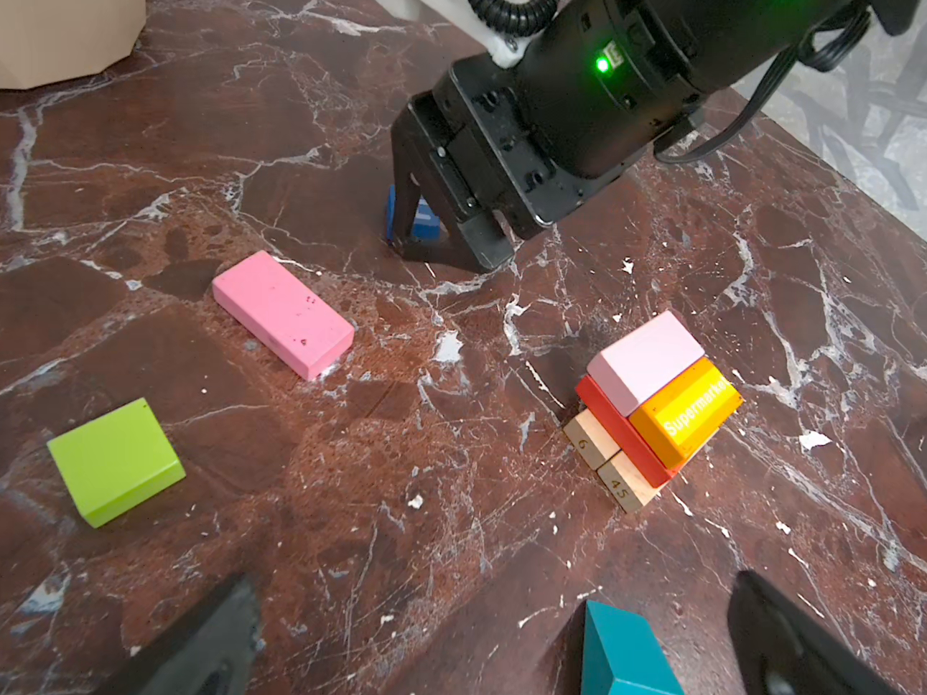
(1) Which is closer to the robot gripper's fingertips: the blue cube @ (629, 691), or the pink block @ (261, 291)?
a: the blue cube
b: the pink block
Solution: a
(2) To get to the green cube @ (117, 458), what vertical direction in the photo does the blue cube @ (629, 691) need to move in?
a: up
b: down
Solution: a
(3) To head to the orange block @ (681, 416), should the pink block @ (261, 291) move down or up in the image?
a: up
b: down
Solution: b
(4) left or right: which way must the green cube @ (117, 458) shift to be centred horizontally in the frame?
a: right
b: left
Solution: a
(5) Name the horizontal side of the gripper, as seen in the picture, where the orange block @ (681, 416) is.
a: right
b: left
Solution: a
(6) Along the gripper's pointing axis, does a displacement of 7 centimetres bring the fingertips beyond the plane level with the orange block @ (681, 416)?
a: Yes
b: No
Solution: b
